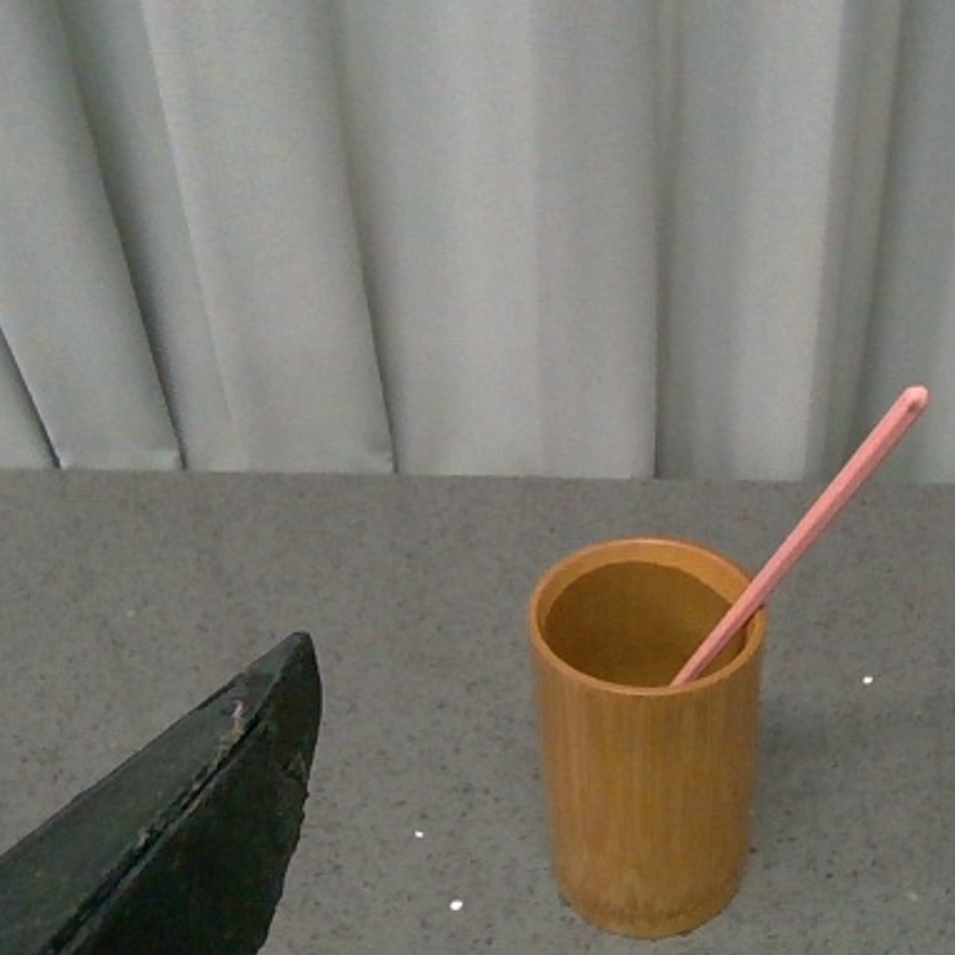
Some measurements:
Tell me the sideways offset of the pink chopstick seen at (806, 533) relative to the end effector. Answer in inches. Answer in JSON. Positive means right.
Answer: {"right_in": 1.9}
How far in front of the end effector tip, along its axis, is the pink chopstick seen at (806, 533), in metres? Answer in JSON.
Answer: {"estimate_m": 0.188}
